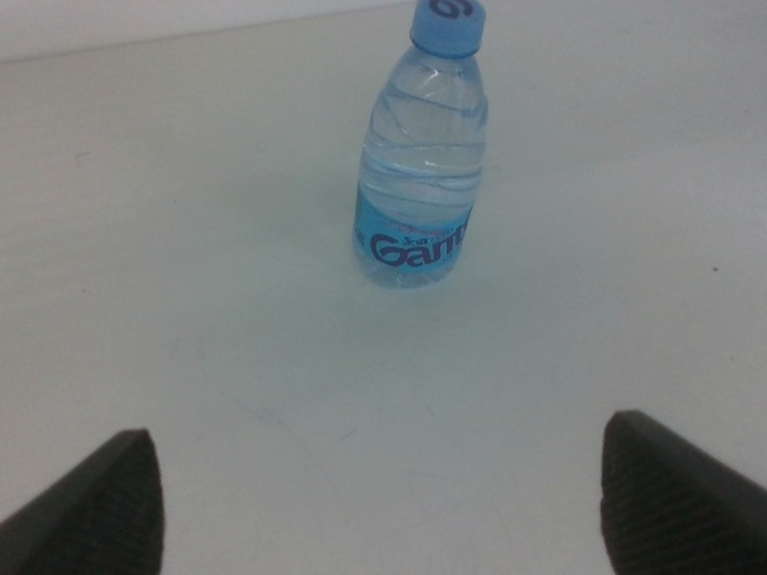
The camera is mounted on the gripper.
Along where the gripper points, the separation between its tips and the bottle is 24.9 cm.
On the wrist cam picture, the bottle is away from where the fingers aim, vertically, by 0.8 cm up.
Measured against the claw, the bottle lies right.
